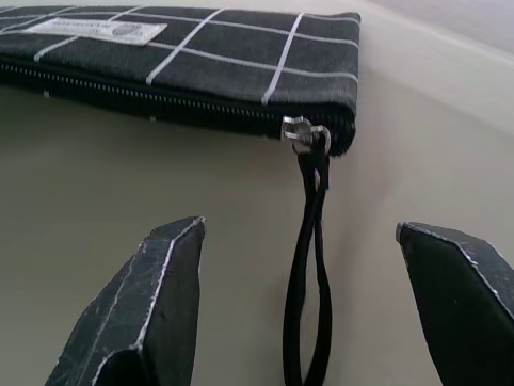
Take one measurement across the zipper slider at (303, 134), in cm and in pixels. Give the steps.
Actual size ~ 1.6 cm
Endpoints: (280, 134), (329, 136)
Size in pixels = sqrt((329 - 280)**2 + (136 - 134)**2) = 49 px
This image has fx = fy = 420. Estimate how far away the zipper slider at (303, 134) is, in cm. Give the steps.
Distance from the camera = focal length * actual size / size in pixels = 420 * 1.6 / 49 = 13.7 cm
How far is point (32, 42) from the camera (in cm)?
17.0
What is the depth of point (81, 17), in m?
0.20
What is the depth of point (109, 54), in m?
0.16
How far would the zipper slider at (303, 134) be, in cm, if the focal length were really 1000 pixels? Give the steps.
Distance from the camera = focal length * actual size / size in pixels = 1000 * 1.6 / 49 = 32.7 cm
